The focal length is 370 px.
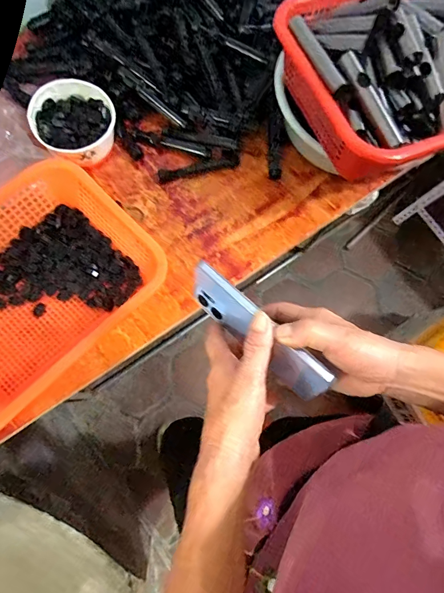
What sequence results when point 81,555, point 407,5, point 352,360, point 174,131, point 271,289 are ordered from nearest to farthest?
1. point 352,360
2. point 407,5
3. point 174,131
4. point 81,555
5. point 271,289

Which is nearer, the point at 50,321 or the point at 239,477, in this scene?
the point at 239,477

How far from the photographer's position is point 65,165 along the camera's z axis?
524mm

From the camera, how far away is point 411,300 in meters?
1.341

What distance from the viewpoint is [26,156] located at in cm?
59.5

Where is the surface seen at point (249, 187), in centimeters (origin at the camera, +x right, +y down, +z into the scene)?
(4.8, -19.5, 65.7)

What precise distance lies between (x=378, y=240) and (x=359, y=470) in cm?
131.2

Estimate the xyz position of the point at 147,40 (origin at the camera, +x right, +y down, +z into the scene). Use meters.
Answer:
(-0.126, -0.432, 0.622)

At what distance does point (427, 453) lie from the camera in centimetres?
22.8

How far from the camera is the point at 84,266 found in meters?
0.567

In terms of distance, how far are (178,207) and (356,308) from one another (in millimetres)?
962

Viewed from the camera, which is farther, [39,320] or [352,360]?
[39,320]

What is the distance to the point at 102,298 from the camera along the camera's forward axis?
56.5 cm

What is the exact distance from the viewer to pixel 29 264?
55.4cm

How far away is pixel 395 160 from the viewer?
0.475 meters

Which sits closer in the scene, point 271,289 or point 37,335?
point 37,335

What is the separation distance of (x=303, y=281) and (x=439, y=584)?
1.205m

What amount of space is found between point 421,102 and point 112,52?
19.17 inches

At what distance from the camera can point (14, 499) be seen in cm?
56.2

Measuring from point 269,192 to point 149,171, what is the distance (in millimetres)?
215

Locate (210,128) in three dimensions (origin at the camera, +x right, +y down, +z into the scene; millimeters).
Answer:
(-21, -295, 647)

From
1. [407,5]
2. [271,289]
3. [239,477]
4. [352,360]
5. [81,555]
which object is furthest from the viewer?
[271,289]

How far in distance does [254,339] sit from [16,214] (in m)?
0.432
